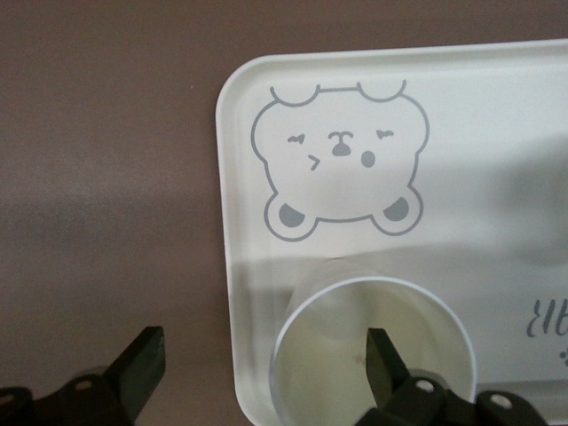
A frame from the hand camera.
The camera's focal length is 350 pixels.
Q: Are the robot's fingers to the left of the cup at column 320, row 388?
(A) No
(B) Yes
A: (B) Yes
Q: To head to the tray at column 413, row 163, should the cup at column 320, row 388 move down or up in the image?
(A) down
(B) up
A: (B) up
Q: With respect to the cup at column 320, row 388, is the tray at column 413, row 163 on the right or the left as seen in the photo?
(A) left
(B) right
A: (B) right
Q: Will the fingertips stop short of the tray at column 413, row 163 if the gripper is pushed forward 5.9 cm?
(A) Yes
(B) No
A: (B) No
